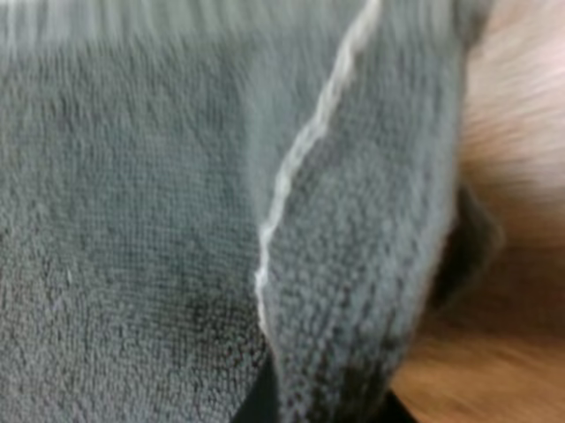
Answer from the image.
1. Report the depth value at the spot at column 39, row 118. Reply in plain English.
The depth is 179 mm.
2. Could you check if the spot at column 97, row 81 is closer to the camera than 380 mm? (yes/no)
yes
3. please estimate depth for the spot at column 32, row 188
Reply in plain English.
183 mm or so.
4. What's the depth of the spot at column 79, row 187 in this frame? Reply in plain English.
Around 178 mm.
